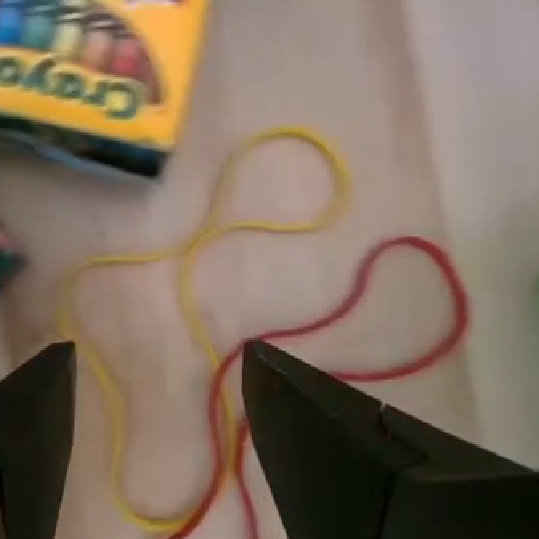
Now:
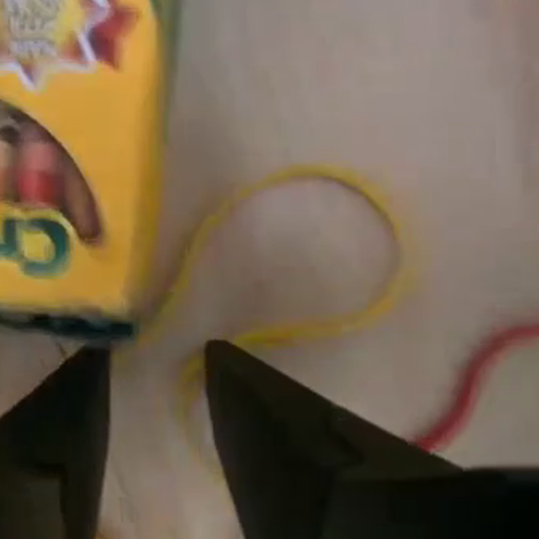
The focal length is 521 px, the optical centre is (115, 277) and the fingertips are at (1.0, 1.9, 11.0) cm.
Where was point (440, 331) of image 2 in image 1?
[346, 236]
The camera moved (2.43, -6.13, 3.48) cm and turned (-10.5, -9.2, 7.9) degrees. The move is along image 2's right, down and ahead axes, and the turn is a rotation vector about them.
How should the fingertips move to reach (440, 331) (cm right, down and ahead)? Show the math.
Same point in image 1: (346, 236)
Lens distortion: small
Corrected for the turn = (346, 236) rotated by (10.5, 9.2, -7.9) degrees = (451, 86)
Shift in y = 86 - 331 = -245 px
Pixels from centre = 86 - 277 = -191 px
Depth = (focal length * move down - pixels from centre * move ahead) / shift = (521 * (-6.13) - (-191) * 3.48) / (-245) = (-3193.73 - (-664.68)) / (-245) = -2529.05 / (-245) = 10.3 cm
Right of the camera = (x - centre x) * depth / focal length = (440 - 115) * 10.3 / 521 = 6.4 cm
Down from the camera = (y - centre y) * depth / focal length = (331 - 277) * 10.3 / 521 = 1.1 cm
From the fingertips = (right, down, depth) - fingertips = (6.4, 1.1, 10.3) - (1.0, 1.9, 11.0) = (5.4, -0.8, -0.7) cm
Between the fingers? no
